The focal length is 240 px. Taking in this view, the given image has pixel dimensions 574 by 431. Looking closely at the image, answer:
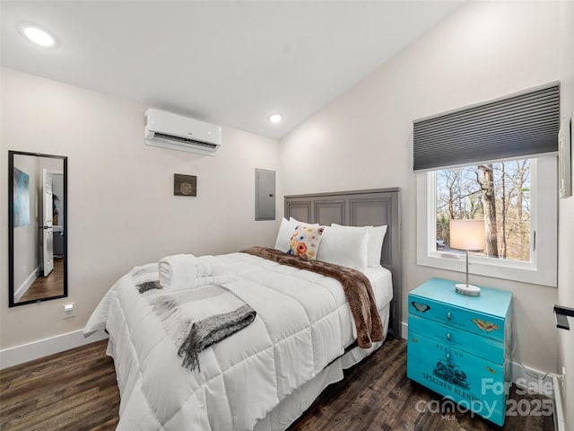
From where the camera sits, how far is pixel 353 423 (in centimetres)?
145

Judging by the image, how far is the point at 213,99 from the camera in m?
2.72

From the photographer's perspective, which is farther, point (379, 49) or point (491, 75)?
point (379, 49)

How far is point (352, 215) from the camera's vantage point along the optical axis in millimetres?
2812

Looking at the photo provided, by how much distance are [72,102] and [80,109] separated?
75 mm

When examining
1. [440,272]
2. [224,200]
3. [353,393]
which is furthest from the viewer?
[224,200]

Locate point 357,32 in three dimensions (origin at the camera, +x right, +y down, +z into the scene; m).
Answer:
(0.63, -1.63, 2.15)

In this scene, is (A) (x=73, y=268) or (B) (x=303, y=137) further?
(B) (x=303, y=137)

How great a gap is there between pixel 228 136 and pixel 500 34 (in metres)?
2.87

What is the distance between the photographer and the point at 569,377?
1.10 m

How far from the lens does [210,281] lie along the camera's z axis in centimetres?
177

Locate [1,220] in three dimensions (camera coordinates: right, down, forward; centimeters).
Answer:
(-230, 4, 194)

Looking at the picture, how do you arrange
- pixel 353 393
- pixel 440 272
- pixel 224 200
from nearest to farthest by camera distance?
pixel 353 393 → pixel 440 272 → pixel 224 200

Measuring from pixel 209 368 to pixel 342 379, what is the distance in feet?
4.07

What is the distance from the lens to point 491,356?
4.74ft

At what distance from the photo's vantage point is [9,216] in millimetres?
1963

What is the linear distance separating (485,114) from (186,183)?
9.81 ft

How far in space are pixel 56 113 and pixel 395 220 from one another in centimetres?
330

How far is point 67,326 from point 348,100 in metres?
3.76

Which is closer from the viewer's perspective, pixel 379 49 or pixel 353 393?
pixel 353 393

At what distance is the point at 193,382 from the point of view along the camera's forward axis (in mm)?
953

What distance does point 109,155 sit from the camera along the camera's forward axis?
7.88ft

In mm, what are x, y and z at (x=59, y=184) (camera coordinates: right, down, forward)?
(-2041, -278, 2164)
